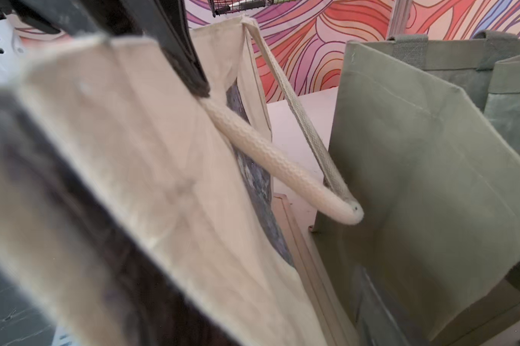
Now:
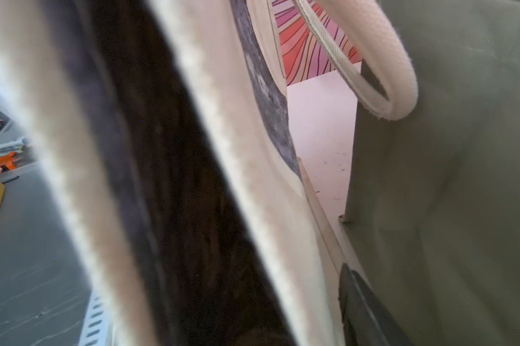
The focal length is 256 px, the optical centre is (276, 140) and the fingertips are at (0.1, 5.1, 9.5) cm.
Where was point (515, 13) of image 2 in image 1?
[441, 87]
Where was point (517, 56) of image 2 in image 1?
[442, 116]
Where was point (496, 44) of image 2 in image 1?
[429, 105]
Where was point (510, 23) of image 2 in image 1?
[438, 93]
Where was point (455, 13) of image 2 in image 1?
[404, 79]
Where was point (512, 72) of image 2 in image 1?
[439, 126]
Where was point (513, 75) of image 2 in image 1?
[439, 128]
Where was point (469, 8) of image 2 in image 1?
[414, 78]
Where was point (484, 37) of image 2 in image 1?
[422, 99]
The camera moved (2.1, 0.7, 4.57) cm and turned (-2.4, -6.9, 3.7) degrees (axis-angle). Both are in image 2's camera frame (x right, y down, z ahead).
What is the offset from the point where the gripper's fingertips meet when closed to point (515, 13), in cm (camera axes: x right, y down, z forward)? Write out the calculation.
Match in image 1: (441, 87)
Lens distortion: small
Corrected for the turn = (441, 87) rotated by (2.4, 6.9, -3.7) degrees = (486, 58)
Shift in y = 58 − 13 = 45 px
Pixels from centre = 58 − 140 = -82 px
Depth = (focal length × move down − pixels from centre × move ahead) ÷ shift = (256 × 0.7 − (-82) × 4.57) ÷ 45 = (179.2 − (-374.74)) ÷ 45 = 553.94 ÷ 45 = 12.3 cm
Right of the camera ≈ 11.5 cm
Down from the camera ≈ -5.7 cm
From the fingertips = (right, down, depth) − fingertips = (11.5, -5.7, 12.3) − (0.1, 5.1, 9.5) = (11.4, -10.8, 2.8) cm
If I closed now, would that point be between the fingertips? no
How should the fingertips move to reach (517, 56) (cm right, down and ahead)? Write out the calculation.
Match in image 1: (442, 116)
Lens distortion: small, but non-square pixels can throw off triangulation
Depth ≈ 11.7 cm
Right of the camera ≈ 11.1 cm
Down from the camera ≈ -3.6 cm
From the fingertips = (right, down, depth) − fingertips = (11.1, -3.6, 11.7) − (0.1, 5.1, 9.5) = (11.0, -8.7, 2.2) cm
If I closed now, would that point be between the fingertips? no
